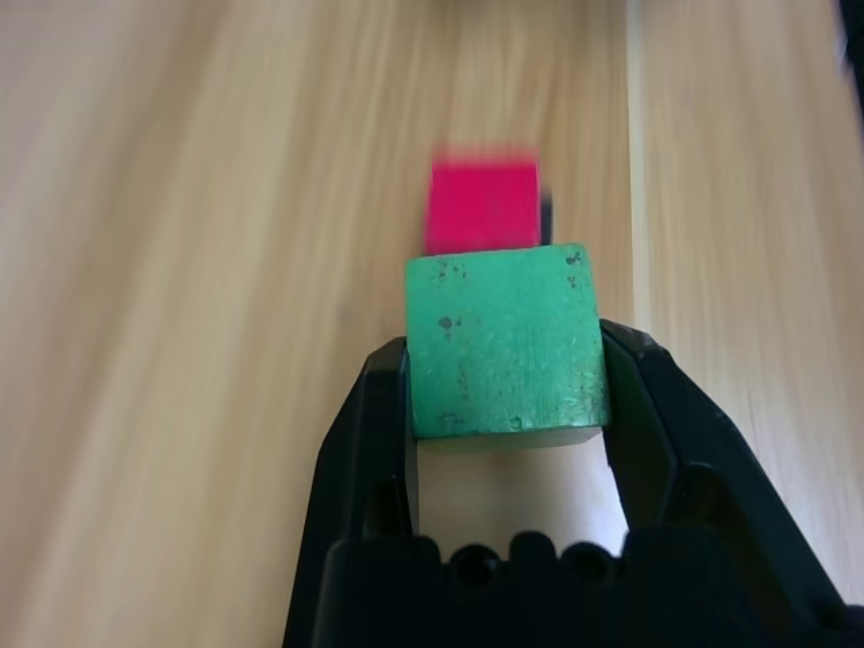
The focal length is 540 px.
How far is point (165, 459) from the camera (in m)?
0.21
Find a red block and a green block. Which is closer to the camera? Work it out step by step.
Red block: at (483, 199), depth ≈ 18.9 cm
Green block: at (505, 344), depth ≈ 11.4 cm
Compare the depths: 11.4 < 18.9
Closer to the camera: green block
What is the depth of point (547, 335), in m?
0.11
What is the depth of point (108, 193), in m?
0.27
